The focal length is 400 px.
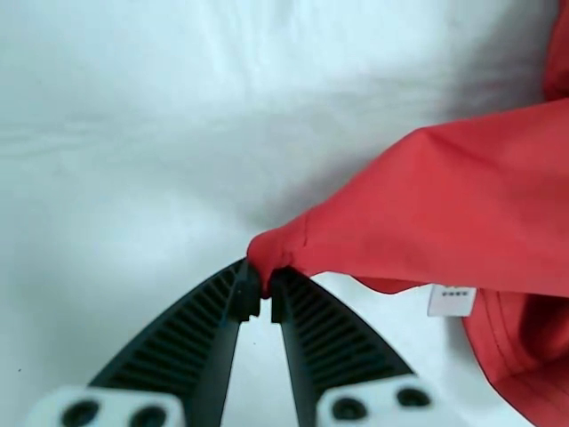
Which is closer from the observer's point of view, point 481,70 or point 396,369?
point 396,369

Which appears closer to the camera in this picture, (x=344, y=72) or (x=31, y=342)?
(x=344, y=72)

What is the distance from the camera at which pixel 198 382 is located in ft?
0.274

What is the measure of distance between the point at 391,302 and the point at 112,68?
15.3 cm

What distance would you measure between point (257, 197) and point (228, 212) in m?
0.014

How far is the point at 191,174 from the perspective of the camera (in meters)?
0.168

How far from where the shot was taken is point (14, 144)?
0.167 m

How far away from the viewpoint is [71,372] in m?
0.206

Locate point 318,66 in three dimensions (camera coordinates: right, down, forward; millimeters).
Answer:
(13, -55, 151)

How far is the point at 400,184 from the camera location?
138 millimetres

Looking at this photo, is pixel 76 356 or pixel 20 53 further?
pixel 76 356

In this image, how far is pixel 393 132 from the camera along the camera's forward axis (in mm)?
158

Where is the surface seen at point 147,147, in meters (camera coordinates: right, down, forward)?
(-0.056, -0.027, 0.165)

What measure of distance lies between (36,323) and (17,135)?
0.092 metres

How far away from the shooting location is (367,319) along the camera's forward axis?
188 millimetres

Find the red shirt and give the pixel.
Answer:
[444,231]

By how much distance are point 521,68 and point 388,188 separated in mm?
69

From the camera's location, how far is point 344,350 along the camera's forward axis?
0.091 metres
